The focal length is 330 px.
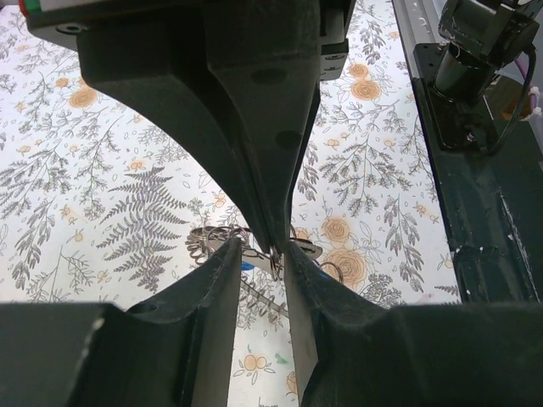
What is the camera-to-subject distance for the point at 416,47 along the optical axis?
490 mm

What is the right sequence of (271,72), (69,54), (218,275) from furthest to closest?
(69,54), (218,275), (271,72)

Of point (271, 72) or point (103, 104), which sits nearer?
point (271, 72)

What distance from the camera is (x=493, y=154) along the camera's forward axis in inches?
15.48

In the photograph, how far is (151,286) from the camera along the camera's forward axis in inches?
13.23

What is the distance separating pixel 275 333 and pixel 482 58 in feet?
1.163

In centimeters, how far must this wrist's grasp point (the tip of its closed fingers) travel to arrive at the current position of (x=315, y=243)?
20.9

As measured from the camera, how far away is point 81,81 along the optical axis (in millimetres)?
500

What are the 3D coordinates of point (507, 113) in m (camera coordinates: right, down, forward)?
(0.312, -0.120, 0.422)

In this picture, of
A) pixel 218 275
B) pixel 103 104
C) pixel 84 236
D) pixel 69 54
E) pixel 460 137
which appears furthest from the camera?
pixel 69 54

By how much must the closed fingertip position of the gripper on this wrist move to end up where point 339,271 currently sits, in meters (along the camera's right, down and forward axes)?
(0.077, 0.047, 0.184)

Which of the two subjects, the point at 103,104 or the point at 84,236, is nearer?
the point at 84,236

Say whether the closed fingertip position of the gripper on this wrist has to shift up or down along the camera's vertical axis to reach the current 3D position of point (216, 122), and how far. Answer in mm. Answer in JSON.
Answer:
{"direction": "up", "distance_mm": 41}

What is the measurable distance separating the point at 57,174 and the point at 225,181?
1.260 ft

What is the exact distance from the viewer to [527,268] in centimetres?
32.4

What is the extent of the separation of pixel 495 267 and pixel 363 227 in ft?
0.435

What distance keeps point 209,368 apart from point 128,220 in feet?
1.096

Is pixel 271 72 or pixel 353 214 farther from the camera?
pixel 353 214

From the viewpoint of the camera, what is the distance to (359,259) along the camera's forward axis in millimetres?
338

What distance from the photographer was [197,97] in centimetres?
7.8

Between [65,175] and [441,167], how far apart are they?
0.458 m

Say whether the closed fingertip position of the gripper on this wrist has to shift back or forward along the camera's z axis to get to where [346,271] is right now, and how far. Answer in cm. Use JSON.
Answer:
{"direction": "forward", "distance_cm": 18.4}

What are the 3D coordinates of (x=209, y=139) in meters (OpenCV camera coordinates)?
(-0.017, -0.020, 0.100)

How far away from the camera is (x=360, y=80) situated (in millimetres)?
469

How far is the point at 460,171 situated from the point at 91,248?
16.80 inches

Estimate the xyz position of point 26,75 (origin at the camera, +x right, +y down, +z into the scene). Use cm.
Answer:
(-37.2, -20.4, 51.3)

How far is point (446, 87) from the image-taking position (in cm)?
42.2
